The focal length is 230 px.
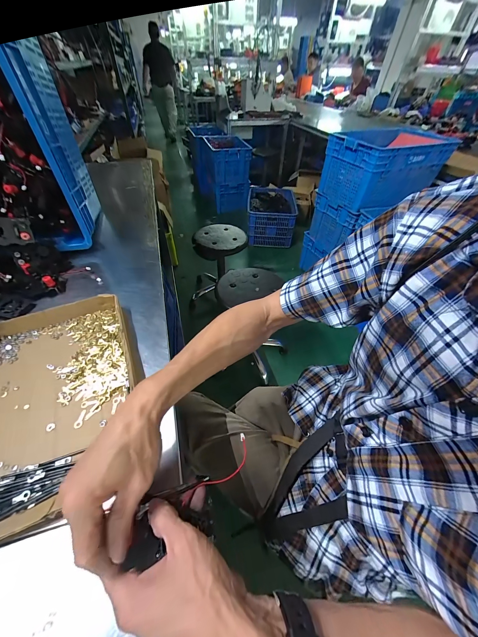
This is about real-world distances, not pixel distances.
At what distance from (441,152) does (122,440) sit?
67.77 inches

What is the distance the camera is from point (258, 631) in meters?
0.169

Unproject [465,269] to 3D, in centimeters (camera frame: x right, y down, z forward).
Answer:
(17.7, -3.8, 17.9)

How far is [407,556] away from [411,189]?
1.535 m

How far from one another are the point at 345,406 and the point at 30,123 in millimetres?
801

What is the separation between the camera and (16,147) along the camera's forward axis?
478 mm

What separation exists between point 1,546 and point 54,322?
335mm

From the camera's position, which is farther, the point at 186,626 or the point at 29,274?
the point at 29,274

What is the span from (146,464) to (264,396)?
14.58 inches

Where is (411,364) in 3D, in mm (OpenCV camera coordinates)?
(156, 41, 207)

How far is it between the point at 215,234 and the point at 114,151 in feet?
5.263

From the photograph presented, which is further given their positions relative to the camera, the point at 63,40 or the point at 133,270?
the point at 63,40

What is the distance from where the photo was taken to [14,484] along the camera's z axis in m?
0.275

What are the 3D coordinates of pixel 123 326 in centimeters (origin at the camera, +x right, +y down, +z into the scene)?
(-21.0, 1.4, 41.9)

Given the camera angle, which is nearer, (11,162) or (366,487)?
(366,487)

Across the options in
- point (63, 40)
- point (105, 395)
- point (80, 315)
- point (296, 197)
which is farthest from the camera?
point (296, 197)

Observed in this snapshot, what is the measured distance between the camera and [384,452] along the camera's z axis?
0.253 m

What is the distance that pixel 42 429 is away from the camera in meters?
0.320

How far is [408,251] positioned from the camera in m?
0.223

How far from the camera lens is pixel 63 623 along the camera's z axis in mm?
212

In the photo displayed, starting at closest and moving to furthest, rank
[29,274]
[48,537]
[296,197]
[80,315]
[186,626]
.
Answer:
1. [186,626]
2. [48,537]
3. [80,315]
4. [29,274]
5. [296,197]

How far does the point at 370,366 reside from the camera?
278mm

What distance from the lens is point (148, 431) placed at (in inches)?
8.85
